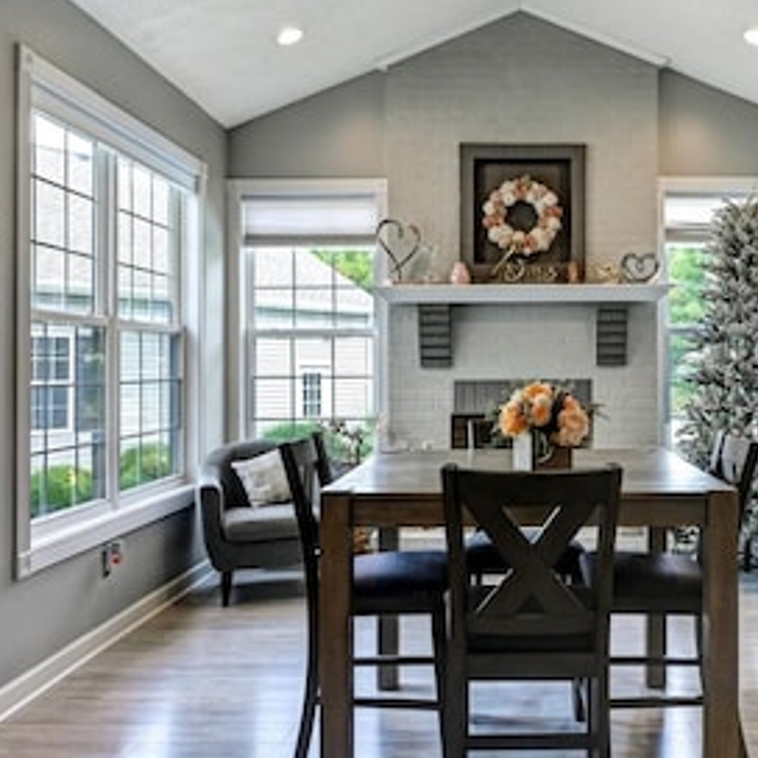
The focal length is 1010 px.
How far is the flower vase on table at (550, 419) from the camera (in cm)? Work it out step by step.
Opposite edges: (495, 424), (593, 424)
Real span ≈ 31.2 cm
Span in the image = 593 − 495 = 98 px
Distance from the camera = focal length × real span / span in the image = 1010 × 31.2 / 98 = 321.6 cm
